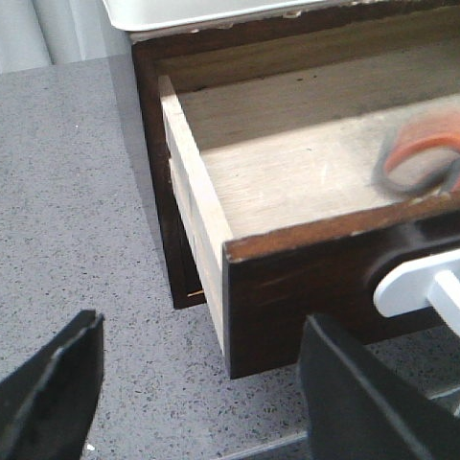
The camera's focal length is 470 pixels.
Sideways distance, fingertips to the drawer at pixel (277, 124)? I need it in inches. 2in to the right.
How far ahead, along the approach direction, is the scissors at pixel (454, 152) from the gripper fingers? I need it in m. 0.19m.
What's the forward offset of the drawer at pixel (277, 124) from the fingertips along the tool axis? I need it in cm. 21cm.
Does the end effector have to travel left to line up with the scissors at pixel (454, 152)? No.
